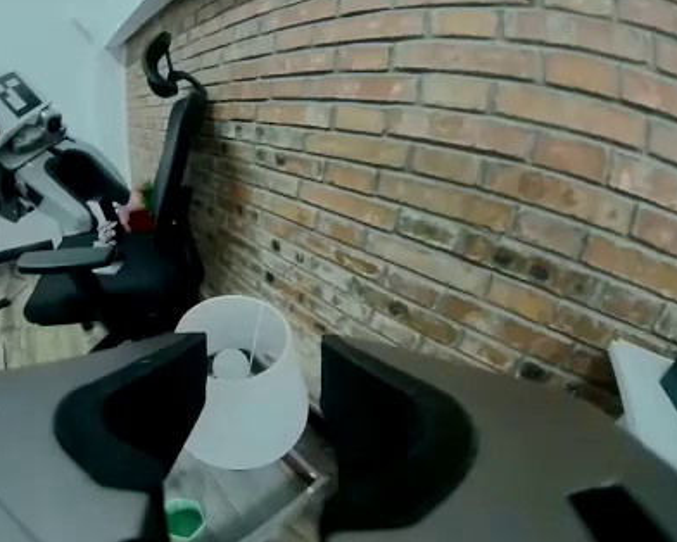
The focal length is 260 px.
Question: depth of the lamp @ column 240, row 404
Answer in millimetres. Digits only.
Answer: 282

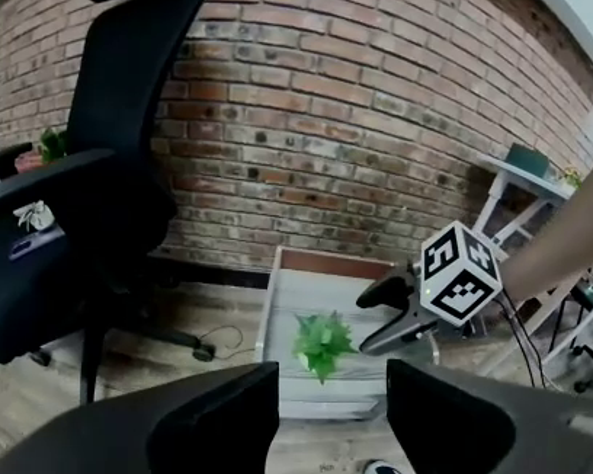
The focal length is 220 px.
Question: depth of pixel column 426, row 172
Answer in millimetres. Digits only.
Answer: 683

